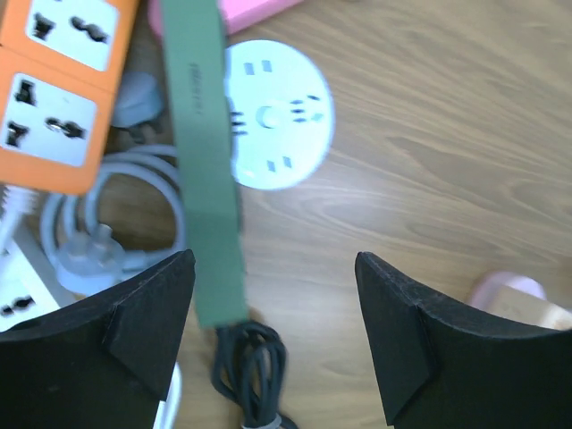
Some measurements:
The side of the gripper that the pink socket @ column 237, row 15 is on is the left.
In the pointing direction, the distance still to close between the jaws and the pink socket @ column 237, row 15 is 15cm.
